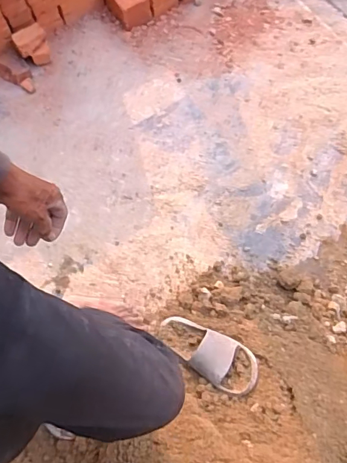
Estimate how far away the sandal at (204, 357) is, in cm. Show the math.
Edge pixels: (167, 317), (255, 387)
Real span ≈ 26.3 cm
Span in the image = sqrt((255 - 167)^2 + (387 - 317)^2) = 112 px
Focal length ≈ 450 px
Distance from the camera = focal length * real span / span in the image = 450 * 26.3 / 112 = 105.7 cm
